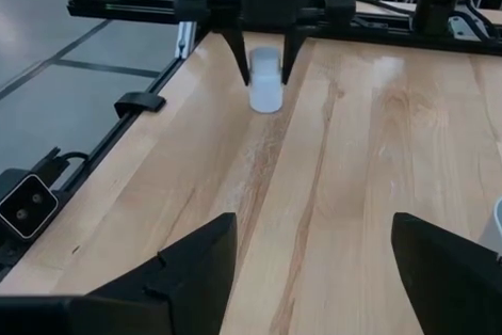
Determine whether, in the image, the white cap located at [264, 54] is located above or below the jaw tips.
above
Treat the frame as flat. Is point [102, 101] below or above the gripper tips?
above
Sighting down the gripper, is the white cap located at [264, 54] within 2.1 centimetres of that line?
no
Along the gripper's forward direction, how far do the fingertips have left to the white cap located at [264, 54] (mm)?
297
